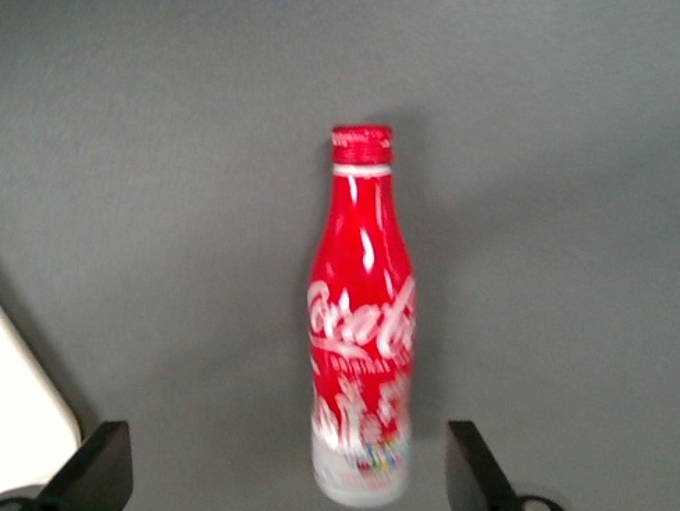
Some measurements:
> the bottle near (362, 316) further than 10 centimeters from cam
Yes or no?
yes
> please estimate depth for the surface at (234, 121)
[cm] A rough figure will do.
26 centimeters
> At what distance from the camera does the surface at (337, 35) appear? [cm] A rough figure will do.
25 centimeters
> Which of the surface at (480, 48) and the surface at (428, 313) is the camera farther from?
the surface at (428, 313)
> Range to the surface at (509, 121)? [cm] A rough figure will do.
26 centimeters
> Distance of the surface at (203, 337) from the lens? [cm] A rough figure will do.
30 centimeters
> Depth of the surface at (63, 437) from the viewer? [cm] A rough figure will do.
31 centimeters
